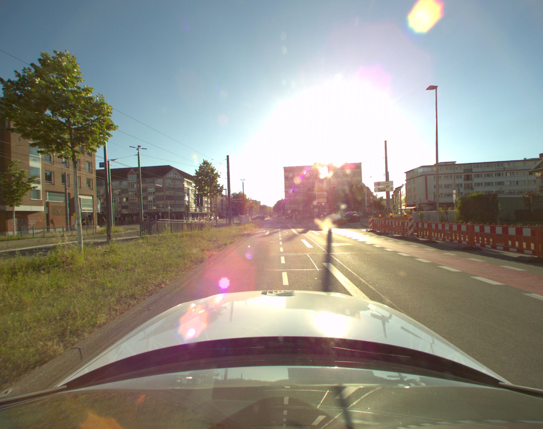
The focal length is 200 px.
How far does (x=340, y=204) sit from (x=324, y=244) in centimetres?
6998

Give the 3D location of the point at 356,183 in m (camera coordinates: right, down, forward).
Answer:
(27.81, -9.95, 69.30)

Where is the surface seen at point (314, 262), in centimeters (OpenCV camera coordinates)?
(123, 151, 634)

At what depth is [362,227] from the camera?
71.4 ft

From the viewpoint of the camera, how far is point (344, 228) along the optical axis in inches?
862

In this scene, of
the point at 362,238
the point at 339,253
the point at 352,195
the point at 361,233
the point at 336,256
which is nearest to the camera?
the point at 336,256

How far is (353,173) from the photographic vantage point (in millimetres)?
75539

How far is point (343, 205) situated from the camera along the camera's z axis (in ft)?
250

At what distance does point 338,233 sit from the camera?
15.4 m

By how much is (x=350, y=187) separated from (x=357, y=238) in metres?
63.0

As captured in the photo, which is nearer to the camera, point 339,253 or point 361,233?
point 339,253

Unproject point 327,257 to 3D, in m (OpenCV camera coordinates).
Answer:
(1.80, 1.52, 7.02)

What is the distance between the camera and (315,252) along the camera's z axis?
774 centimetres

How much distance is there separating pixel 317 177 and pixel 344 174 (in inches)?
392

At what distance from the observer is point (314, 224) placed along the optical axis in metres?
28.9

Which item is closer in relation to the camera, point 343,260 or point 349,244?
point 343,260

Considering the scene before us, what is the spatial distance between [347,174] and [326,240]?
233 ft

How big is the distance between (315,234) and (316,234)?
1.29 ft

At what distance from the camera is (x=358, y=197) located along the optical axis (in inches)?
2728

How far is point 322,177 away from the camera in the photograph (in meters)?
77.2

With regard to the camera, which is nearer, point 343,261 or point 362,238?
point 343,261

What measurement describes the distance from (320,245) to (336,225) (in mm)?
17296

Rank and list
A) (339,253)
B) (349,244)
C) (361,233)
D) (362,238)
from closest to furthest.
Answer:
(339,253)
(349,244)
(362,238)
(361,233)
